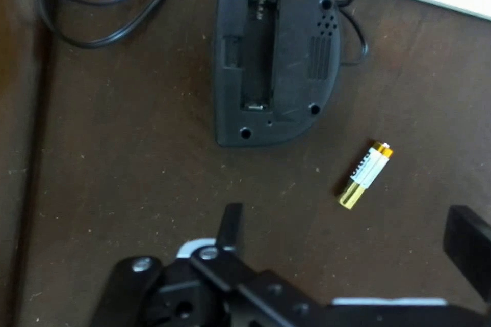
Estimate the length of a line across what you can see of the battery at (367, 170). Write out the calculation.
Real span: about 5.1 cm
Edge pixels: (342, 205), (387, 143)
Span in the image = sqrt((387 - 342)^2 + (205 - 143)^2) = 77 px
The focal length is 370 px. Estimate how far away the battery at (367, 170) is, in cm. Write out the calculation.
Distance = focal length * real span / span in the image = 370 * 5.1 / 77 = 24.5 cm
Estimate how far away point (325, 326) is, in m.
0.08
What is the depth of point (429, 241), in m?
0.28
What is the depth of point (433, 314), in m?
0.09
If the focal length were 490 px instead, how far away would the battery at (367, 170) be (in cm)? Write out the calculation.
Distance = focal length * real span / span in the image = 490 * 5.1 / 77 = 32.5 cm
